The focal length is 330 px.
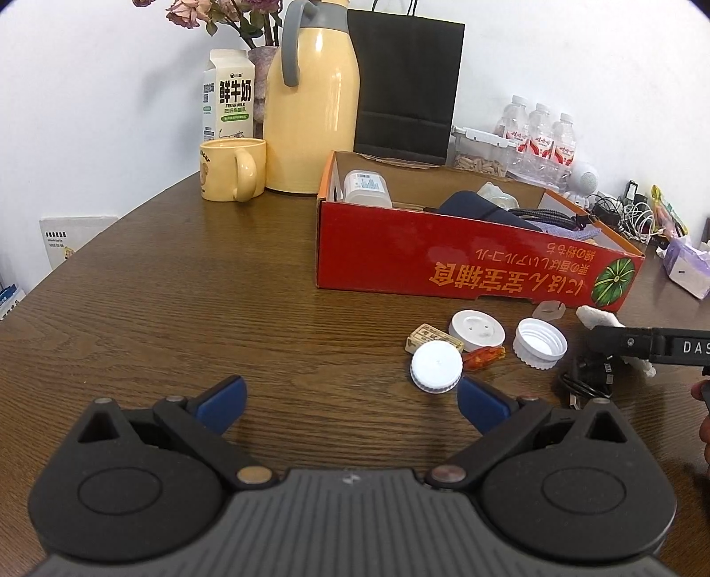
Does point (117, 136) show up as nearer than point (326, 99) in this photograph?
No

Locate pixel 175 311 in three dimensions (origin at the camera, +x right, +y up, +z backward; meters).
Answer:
(-0.129, -0.011, -0.216)

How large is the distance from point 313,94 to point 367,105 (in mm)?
170

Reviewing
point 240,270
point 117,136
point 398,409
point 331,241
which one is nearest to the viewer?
point 398,409

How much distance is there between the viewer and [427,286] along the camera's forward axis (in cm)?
25.6

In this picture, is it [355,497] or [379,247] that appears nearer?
[355,497]

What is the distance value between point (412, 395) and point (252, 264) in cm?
17.9

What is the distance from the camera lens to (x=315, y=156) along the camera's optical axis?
0.432 m

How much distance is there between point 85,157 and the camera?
2.126 feet

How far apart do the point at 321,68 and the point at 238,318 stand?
1.164 feet

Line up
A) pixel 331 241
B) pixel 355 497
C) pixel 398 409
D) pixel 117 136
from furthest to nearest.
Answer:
1. pixel 117 136
2. pixel 331 241
3. pixel 398 409
4. pixel 355 497

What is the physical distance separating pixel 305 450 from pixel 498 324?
16.3cm

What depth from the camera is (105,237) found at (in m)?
0.307

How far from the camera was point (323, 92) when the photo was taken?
0.386 meters

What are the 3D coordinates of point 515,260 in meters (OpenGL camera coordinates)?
(0.130, 0.029, -0.242)

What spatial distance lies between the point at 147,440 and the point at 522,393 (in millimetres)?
199

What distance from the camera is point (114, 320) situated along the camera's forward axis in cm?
19.9

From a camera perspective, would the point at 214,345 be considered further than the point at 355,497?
Yes

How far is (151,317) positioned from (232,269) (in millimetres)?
86

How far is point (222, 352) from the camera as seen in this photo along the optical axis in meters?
0.191

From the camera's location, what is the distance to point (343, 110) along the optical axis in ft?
1.375

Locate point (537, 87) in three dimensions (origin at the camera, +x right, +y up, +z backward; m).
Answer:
(0.411, 0.464, -0.541)

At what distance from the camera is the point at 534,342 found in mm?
204
